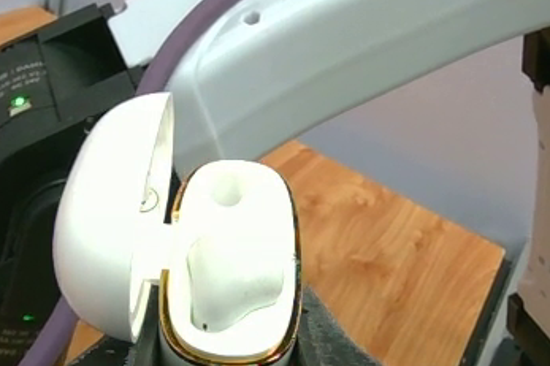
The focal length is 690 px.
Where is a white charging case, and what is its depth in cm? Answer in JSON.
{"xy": [216, 254], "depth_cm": 10.8}
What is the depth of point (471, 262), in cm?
73.4
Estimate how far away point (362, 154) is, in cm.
86.6
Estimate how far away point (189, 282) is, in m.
0.107
